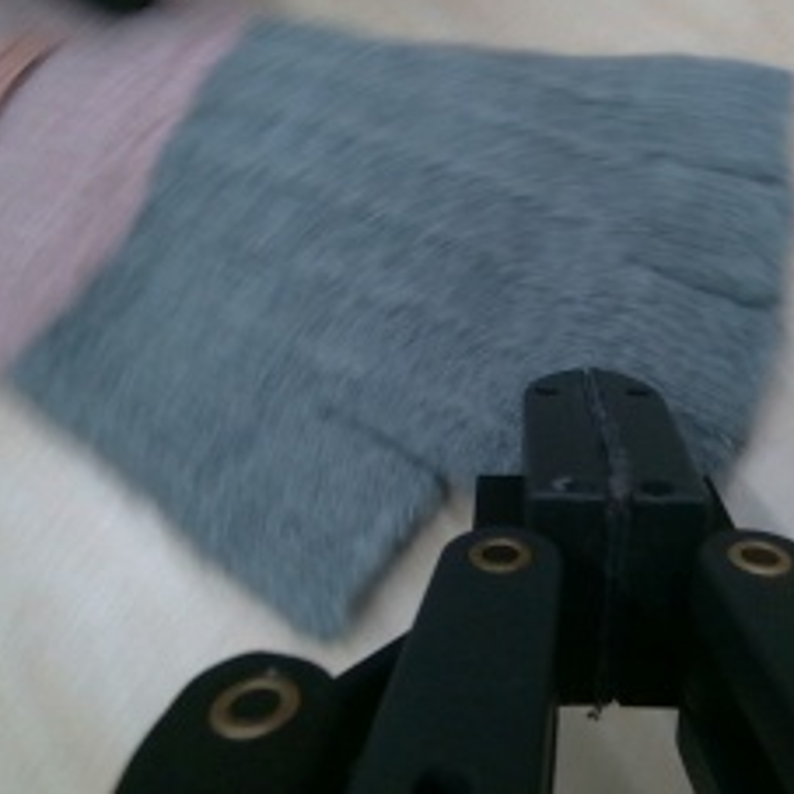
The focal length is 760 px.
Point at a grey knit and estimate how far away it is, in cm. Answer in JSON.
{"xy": [452, 222], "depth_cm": 11.6}
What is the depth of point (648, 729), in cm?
9.8
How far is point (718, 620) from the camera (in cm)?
6.5
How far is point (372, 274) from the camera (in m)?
0.111
